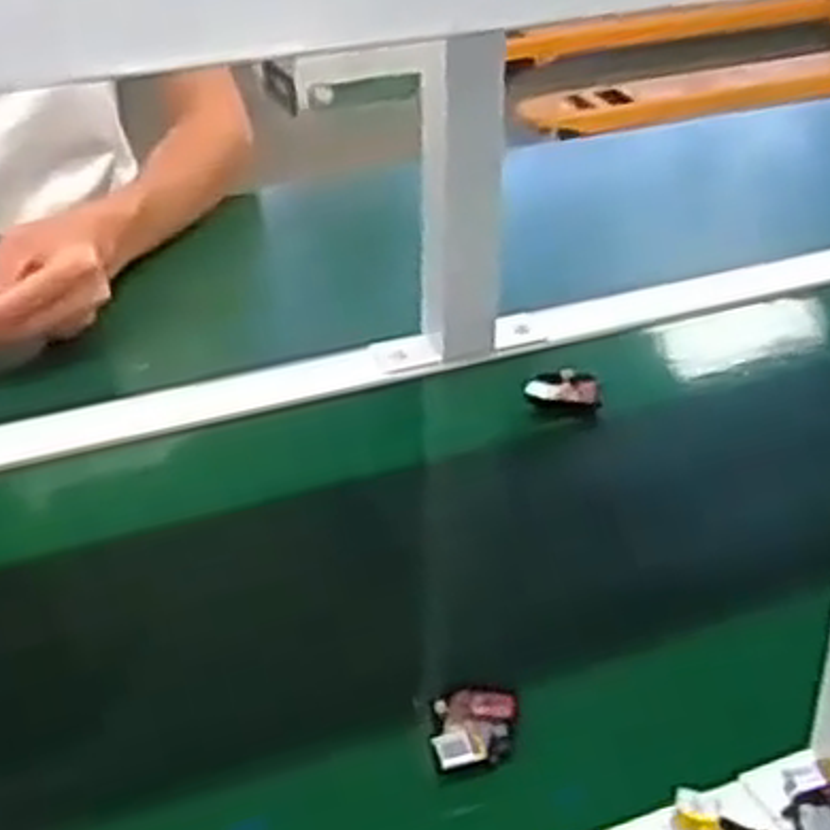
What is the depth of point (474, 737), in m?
0.680
